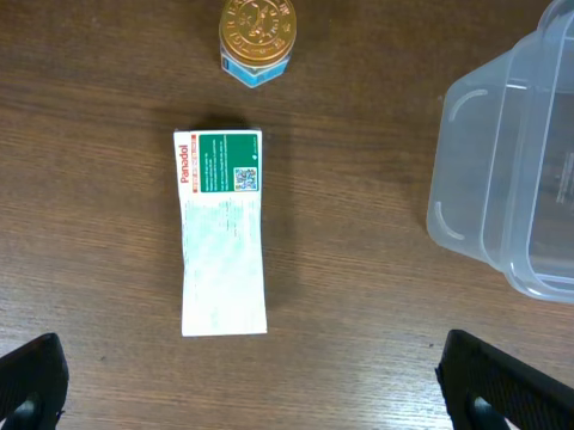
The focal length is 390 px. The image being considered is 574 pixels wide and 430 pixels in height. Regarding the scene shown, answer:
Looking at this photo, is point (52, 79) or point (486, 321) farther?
point (486, 321)

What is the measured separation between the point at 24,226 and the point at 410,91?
267mm

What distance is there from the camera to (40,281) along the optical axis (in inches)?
9.39

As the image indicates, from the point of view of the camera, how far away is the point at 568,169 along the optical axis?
282 mm

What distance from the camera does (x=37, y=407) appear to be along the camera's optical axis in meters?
0.079

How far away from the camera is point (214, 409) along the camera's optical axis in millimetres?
260

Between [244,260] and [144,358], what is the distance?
0.336ft

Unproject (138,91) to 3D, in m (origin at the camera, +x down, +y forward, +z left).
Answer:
(-0.079, 0.240, 0.095)

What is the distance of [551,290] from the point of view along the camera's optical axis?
0.181 meters

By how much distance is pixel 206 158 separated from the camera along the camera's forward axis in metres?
0.220

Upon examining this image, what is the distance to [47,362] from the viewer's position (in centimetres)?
8.3

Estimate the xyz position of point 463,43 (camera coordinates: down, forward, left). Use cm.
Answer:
(-11.4, 26.6, -11.7)

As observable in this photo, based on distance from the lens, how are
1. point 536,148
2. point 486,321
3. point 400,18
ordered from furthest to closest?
point 486,321 > point 400,18 > point 536,148

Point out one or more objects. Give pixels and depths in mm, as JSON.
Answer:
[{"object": "tub", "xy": [529, 161], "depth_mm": 176}]

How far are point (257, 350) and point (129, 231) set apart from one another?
117 millimetres

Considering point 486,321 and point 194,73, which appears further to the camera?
point 486,321

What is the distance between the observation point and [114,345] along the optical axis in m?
0.248

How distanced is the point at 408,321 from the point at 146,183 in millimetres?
200
